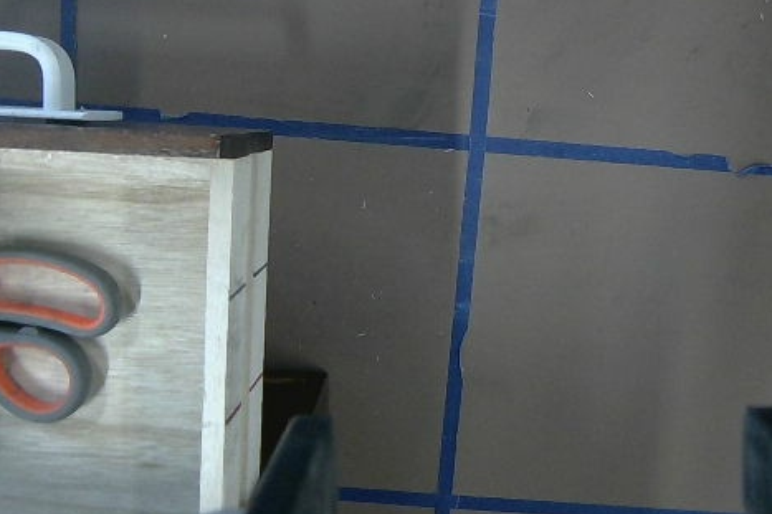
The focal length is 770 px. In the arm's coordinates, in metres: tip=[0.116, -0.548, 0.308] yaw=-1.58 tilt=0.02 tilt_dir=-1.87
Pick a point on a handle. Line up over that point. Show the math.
Handle: pixel (35, 369)
Spot straight below the gripper: (491, 195)
Gap right in the picture ~ -0.216 m
Gap up in the picture ~ -0.057 m
Picture right, in the arm's axes = (cos(yaw), sin(yaw)) = (cos(-1.58), sin(-1.58)) = (-0.009, -1.000)
Picture up, in the arm's axes = (-sin(yaw), cos(yaw)) = (1.000, -0.009)
Move = gap right * picture right + gap up * picture up = -0.216 * (-0.009, -1.000) + (-0.057) * (1.000, -0.009) = (-0.055, 0.217) m
New position = tip + move = (0.116, -0.548) + (-0.055, 0.217) = (0.061, -0.331) m
Distance to move = sqrt((-0.055)**2 + 0.217**2) = 0.224 m
Lined up before the move (within 0.02 m)? 0.224 >= 0.02, so no
